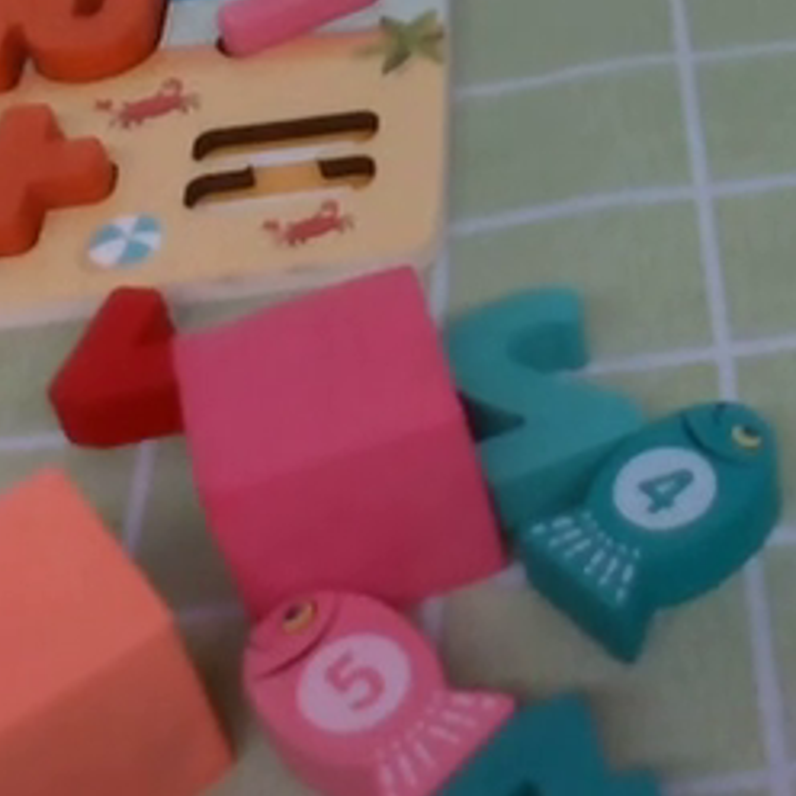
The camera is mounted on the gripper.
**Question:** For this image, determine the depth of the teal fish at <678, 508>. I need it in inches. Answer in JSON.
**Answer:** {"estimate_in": 8.8}

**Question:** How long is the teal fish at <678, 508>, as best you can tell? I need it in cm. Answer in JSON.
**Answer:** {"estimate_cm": 3.4}

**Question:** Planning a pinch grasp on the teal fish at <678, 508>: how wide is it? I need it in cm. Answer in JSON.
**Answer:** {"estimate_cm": 2.0}

